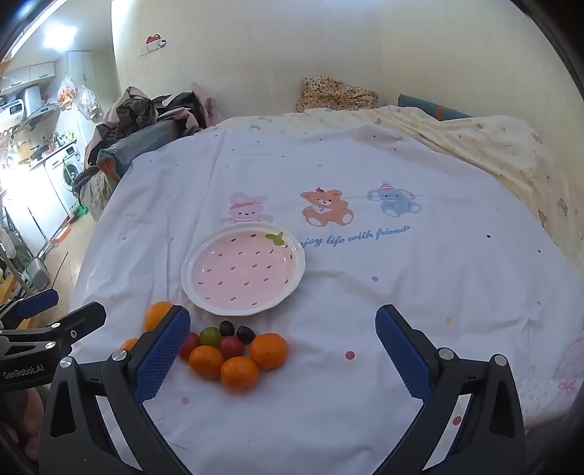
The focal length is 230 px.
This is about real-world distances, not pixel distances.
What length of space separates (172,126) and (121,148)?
0.444 metres

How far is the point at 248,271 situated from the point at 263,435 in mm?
252

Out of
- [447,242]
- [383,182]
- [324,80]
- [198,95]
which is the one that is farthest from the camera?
[324,80]

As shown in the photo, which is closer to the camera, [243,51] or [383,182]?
[383,182]

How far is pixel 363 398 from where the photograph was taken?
18.6 cm

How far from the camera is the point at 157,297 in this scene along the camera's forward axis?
309 millimetres

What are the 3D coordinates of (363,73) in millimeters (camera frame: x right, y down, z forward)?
(630, -1329, 1313)

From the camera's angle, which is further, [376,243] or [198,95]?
[198,95]

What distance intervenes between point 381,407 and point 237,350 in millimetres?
179

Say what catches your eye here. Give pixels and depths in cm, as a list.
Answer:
- white sheet (365, 292): 29.9 cm

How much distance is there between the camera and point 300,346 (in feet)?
0.822

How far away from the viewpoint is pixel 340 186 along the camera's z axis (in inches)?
20.41

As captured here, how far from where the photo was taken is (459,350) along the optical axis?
20.1cm

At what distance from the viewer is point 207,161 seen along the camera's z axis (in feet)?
2.126

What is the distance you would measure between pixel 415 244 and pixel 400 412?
282 millimetres

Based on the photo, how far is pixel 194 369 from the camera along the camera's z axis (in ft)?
0.725

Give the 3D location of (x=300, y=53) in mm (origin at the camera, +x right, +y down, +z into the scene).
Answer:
(124, -1364, 1196)

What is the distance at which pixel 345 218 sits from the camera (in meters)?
0.430
